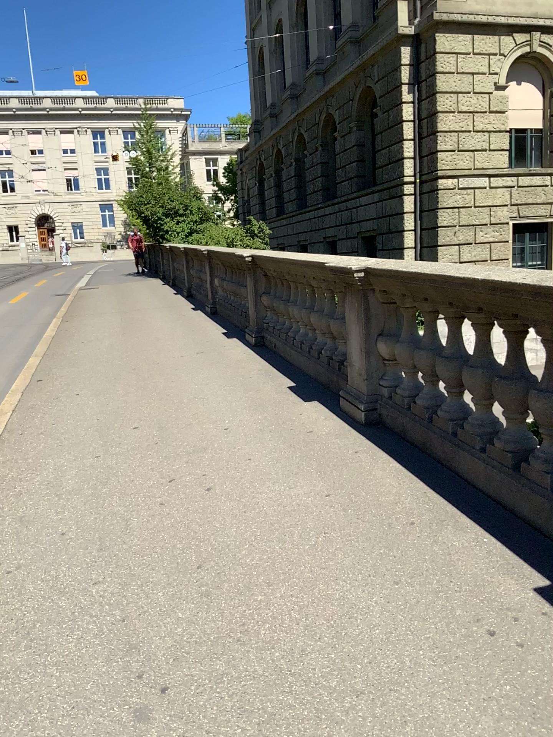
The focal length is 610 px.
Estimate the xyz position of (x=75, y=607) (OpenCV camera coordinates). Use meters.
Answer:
(-0.78, 0.92, 2.35)

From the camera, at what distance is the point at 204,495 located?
10.7ft

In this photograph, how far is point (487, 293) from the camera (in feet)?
8.68

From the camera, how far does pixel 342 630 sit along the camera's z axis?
2.09 meters

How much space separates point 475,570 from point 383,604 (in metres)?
0.42

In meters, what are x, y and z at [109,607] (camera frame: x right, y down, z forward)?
(-0.64, 0.91, 2.33)

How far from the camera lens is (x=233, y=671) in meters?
1.94

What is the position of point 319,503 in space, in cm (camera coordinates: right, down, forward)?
(21, 68, 304)

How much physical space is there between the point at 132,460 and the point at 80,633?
1687 millimetres

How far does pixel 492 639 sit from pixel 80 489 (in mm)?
2346

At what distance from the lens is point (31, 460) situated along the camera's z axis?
13.1 feet

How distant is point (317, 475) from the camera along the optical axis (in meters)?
3.39

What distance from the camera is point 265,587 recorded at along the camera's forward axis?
7.79ft

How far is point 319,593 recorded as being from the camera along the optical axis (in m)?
2.31

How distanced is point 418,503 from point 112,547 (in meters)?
1.43

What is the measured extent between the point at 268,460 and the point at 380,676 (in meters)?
1.88

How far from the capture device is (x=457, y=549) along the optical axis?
8.23 feet
